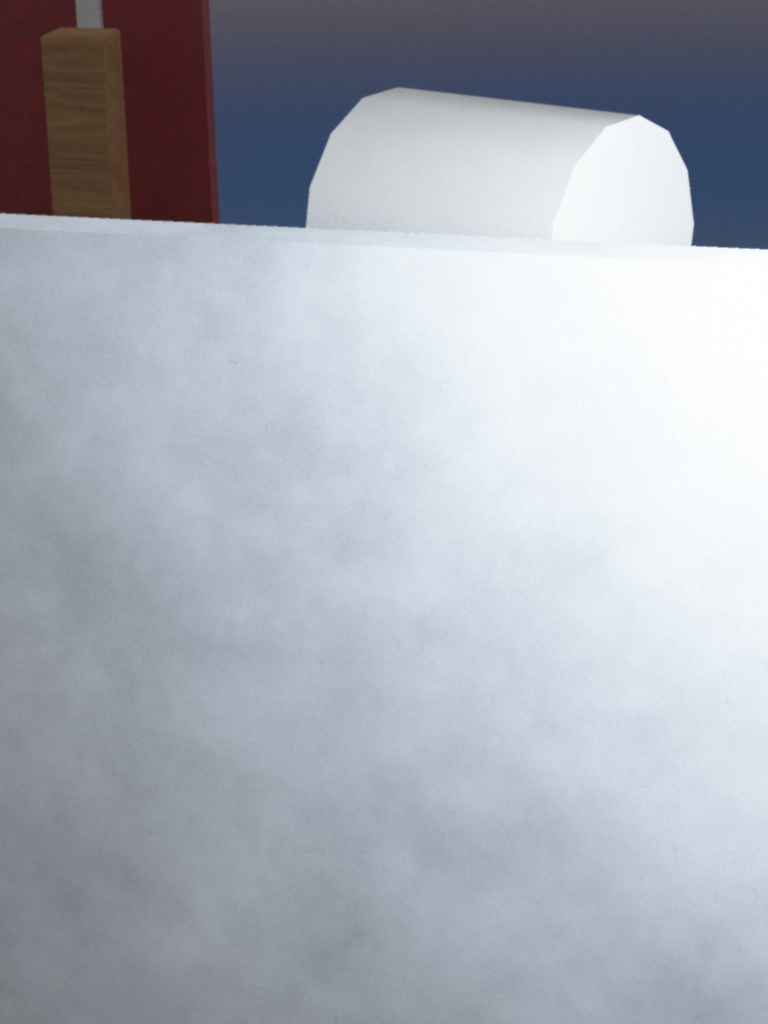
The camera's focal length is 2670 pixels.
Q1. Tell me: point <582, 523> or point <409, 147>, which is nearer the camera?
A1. point <582, 523>

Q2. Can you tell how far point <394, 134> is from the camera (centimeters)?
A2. 106.9cm

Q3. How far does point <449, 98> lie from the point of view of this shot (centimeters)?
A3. 108.9cm

